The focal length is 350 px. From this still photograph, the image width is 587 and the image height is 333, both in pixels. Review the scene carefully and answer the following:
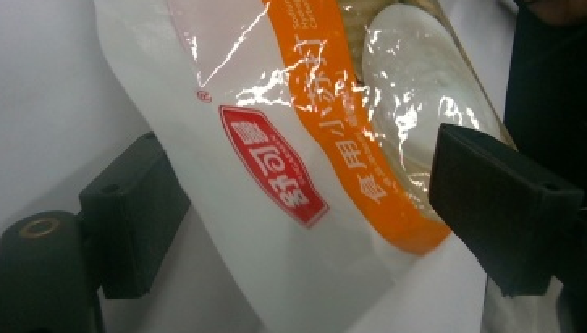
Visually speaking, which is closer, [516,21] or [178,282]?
[178,282]

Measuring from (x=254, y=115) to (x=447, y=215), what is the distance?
0.063 meters

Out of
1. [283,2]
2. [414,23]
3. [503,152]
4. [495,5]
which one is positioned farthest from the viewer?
[495,5]

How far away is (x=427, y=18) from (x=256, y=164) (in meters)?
0.150

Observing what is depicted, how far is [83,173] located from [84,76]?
29mm

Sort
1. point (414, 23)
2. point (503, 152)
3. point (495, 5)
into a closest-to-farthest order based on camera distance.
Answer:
point (503, 152) → point (414, 23) → point (495, 5)

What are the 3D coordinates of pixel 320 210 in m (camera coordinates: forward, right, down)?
(0.110, 0.008, 0.014)

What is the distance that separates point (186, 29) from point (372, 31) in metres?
0.098

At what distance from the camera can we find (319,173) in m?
0.116

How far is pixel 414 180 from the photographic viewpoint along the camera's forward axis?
6.06 inches

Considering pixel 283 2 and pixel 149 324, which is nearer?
pixel 149 324

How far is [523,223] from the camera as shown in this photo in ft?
0.247

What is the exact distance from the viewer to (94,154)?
0.104 meters

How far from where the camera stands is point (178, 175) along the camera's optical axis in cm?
9.1

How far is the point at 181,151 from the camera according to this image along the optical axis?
0.092 meters

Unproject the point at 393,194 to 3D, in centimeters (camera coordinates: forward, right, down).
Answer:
(13.3, 3.8, 1.1)

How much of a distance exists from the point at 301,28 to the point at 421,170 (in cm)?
8.0

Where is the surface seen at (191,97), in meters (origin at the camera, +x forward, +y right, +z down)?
(0.098, -0.029, -0.019)

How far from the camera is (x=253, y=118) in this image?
0.105 m

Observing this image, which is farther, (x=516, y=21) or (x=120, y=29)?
(x=516, y=21)

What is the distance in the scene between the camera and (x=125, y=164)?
0.263 ft

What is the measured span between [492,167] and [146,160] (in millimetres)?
81

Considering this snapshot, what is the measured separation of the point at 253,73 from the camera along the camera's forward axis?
0.368 feet
